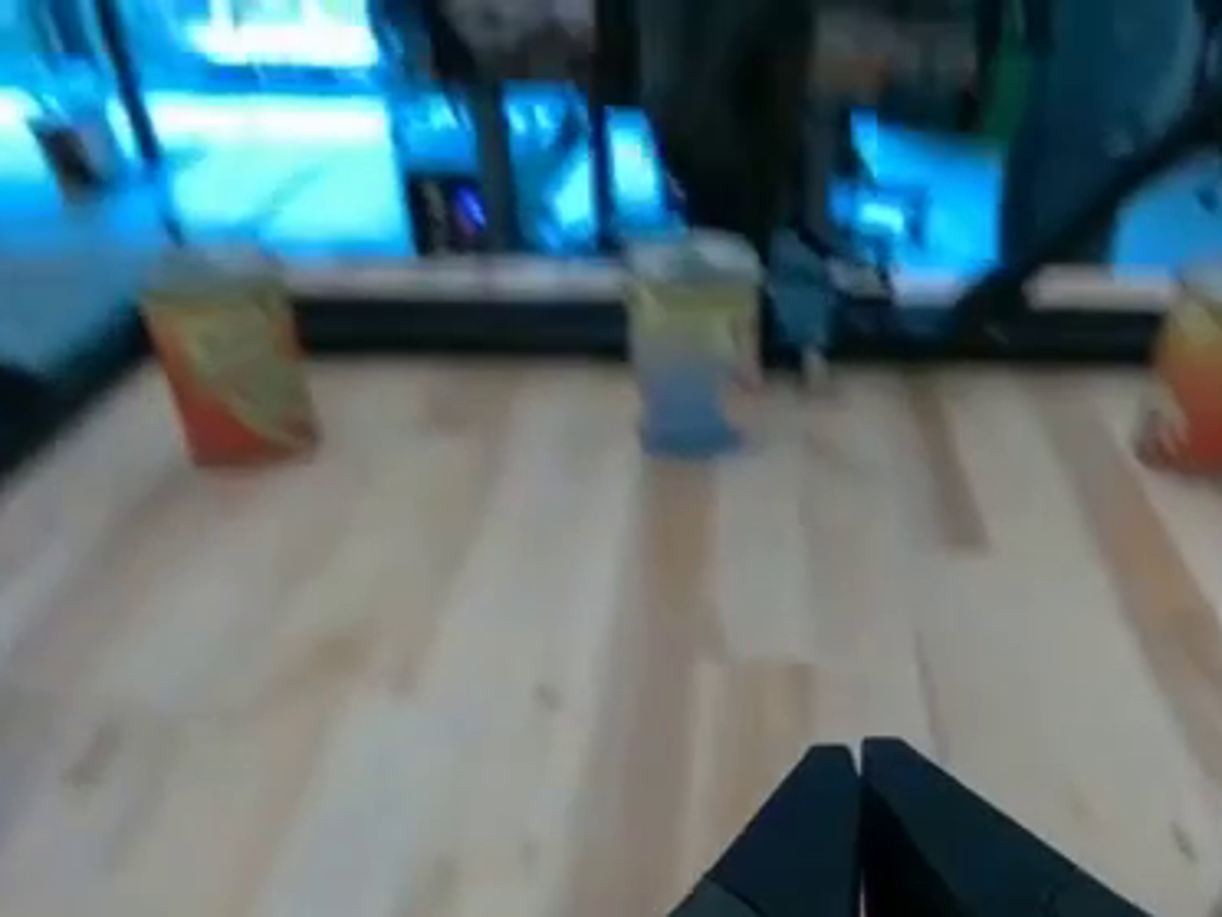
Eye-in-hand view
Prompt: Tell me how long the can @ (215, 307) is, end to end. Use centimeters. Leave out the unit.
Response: 10.2

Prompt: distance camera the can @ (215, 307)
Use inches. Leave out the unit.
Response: 19.6

